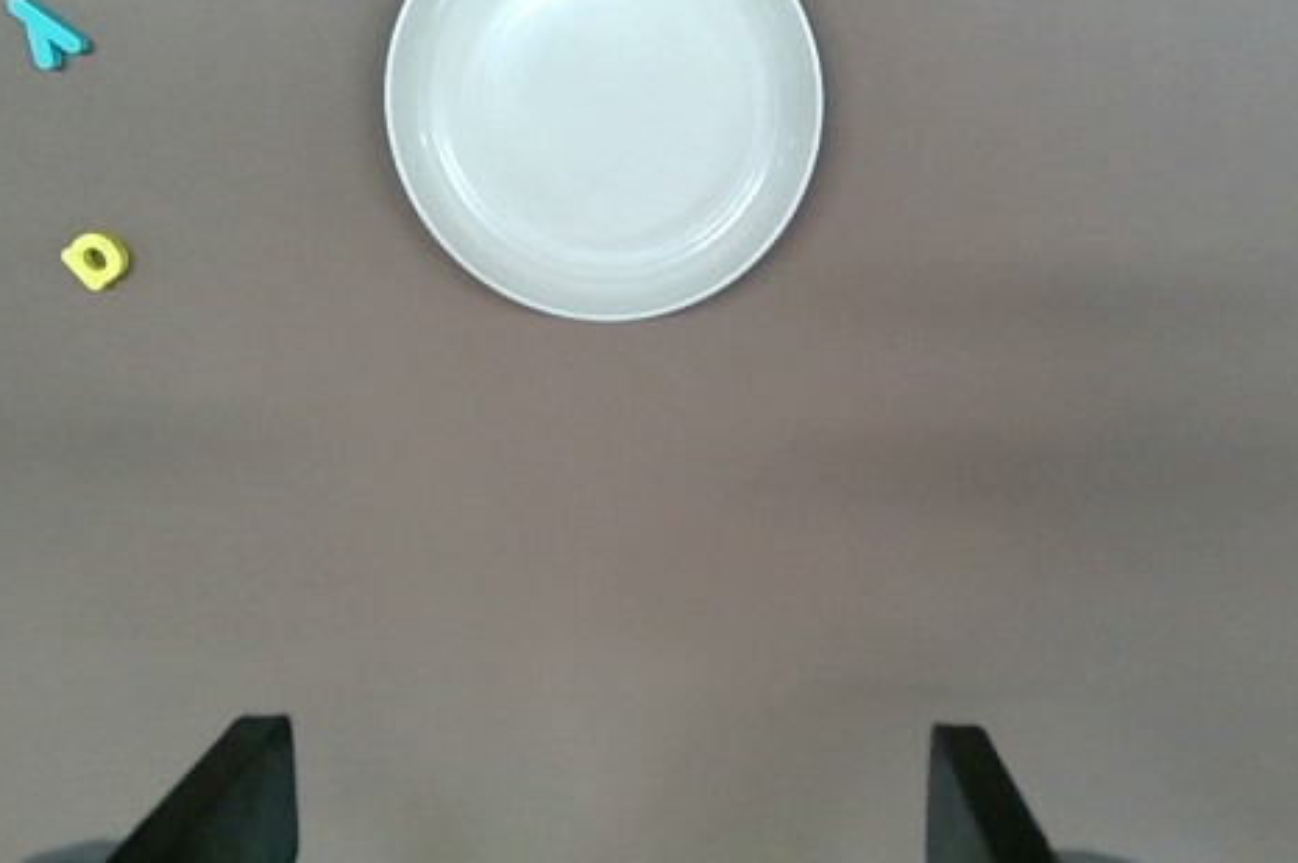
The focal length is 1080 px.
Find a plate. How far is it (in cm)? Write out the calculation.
Pixel: (603, 87)
Edges: (385, 98), (820, 98)
Size in pixels = 820 − 385 = 435 px
Actual size ≈ 19.8 cm
Depth = focal length × actual size ÷ size in pixels = 1080 × 19.8 ÷ 435 = 49.2 cm
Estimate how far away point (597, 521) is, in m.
0.579
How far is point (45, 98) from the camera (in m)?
0.503
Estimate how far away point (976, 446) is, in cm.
57.3
